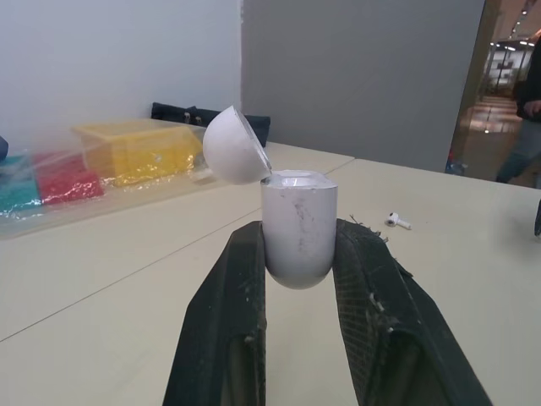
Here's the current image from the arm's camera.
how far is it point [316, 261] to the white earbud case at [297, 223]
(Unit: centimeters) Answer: 1.2 cm
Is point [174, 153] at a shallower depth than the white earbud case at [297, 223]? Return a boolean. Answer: False
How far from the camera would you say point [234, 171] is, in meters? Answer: 0.088 m
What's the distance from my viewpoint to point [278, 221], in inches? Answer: 3.3 in
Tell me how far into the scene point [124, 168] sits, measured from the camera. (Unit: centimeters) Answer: 49.4 cm
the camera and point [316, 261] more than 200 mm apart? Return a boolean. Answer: False
